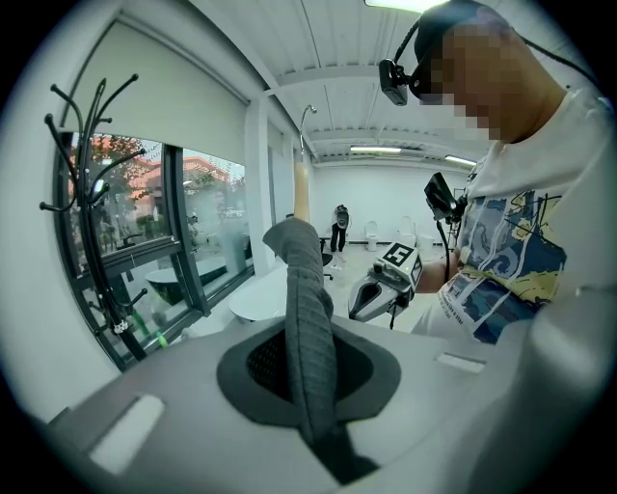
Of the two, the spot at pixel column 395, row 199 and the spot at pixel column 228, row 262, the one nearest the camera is the spot at pixel column 228, row 262.
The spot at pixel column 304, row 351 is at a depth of 0.06 m.
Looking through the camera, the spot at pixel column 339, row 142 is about 2.86 m away.
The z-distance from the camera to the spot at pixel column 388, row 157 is 3.39 m.
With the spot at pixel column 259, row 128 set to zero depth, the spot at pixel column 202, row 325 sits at -0.39 m.
